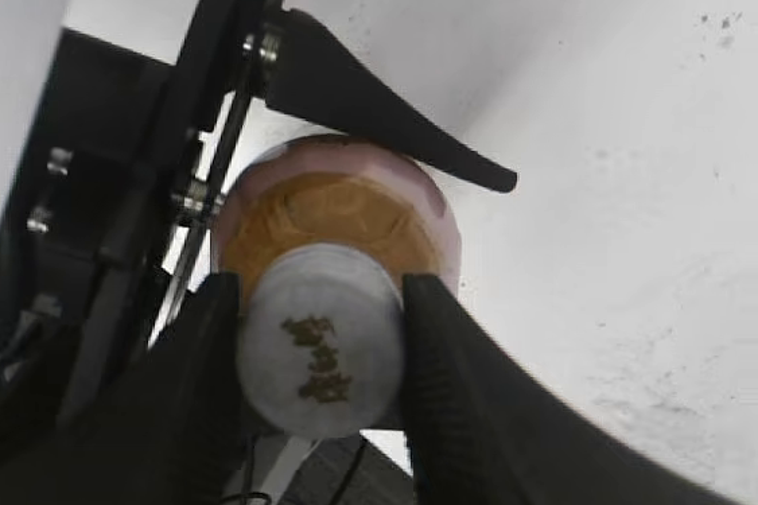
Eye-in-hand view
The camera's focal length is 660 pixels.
Find: distance between gripper tips and the light-grey cap near (317,342).
0.017 m
